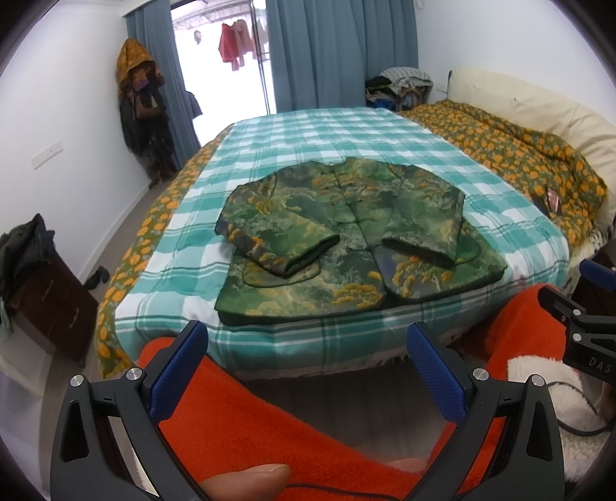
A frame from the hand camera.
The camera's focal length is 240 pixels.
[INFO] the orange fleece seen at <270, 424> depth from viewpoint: 0.224 m.
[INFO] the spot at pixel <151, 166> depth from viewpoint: 2.075 m.
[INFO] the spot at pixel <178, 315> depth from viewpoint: 0.357 m.
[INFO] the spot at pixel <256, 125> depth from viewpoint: 1.339 m.
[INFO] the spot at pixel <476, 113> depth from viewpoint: 1.060 m.
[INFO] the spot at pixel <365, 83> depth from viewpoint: 1.993 m.
